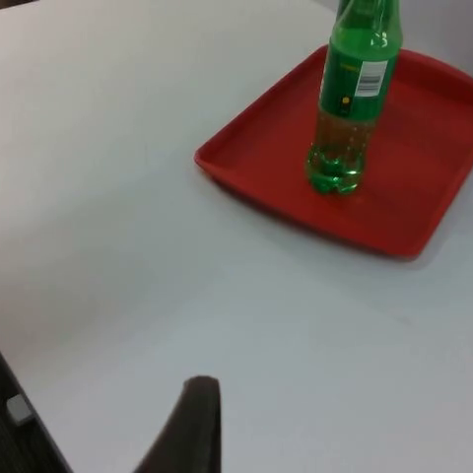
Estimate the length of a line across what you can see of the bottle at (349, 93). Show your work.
Physical size ≈ 6.0 cm
Edges: (320, 88), (384, 101)
Size in the image = √((384 - 320)² + (101 - 88)²) = 65 px
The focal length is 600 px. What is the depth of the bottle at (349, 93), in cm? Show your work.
Distance from the camera = focal length × physical size / size in the image = 600 × 6.0 / 65 = 55.4 cm
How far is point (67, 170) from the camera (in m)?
0.65
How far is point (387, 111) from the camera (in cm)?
74.9
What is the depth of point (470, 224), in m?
0.61
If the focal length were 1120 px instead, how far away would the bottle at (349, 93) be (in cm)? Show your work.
Distance from the camera = focal length × physical size / size in the image = 1120 × 6.0 / 65 = 103.4 cm
